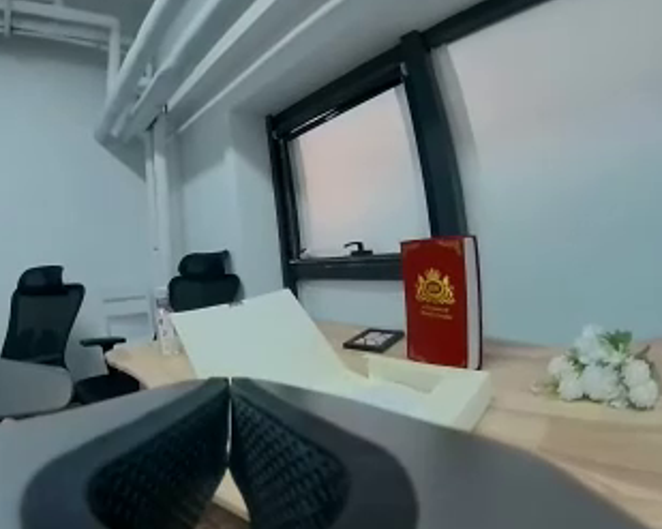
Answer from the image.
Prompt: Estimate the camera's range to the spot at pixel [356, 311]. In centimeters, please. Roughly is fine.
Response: Depth: 159 centimeters.

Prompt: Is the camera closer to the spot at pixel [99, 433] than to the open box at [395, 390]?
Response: yes

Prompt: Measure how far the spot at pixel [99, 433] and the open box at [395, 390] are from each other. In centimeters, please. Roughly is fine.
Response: Estimated: 62 centimeters.

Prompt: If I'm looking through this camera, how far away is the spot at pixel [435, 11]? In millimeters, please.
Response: It's roughly 1016 millimeters from the lens.

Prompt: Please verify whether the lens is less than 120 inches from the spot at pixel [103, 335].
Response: yes

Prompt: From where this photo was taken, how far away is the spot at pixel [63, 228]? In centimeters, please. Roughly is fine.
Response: About 164 centimeters.

